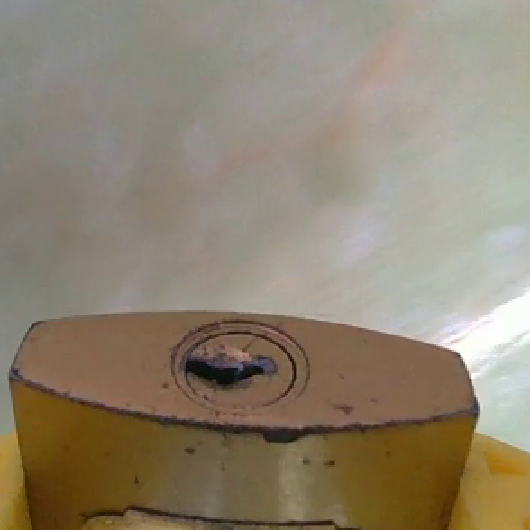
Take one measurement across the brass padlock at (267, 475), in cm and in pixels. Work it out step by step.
True size ~ 4.6 cm
Edges: (26, 475), (460, 475)
Size in pixels = 460 - 26 = 434 px
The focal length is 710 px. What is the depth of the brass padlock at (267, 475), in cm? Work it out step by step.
Depth = focal length * true size / size in pixels = 710 * 4.6 / 434 = 7.5 cm
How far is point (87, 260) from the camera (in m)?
0.15
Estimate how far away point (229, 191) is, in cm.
15.8
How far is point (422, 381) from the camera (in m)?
0.07
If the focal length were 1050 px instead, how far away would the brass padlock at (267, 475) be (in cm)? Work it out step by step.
Depth = focal length * true size / size in pixels = 1050 * 4.6 / 434 = 11.1 cm
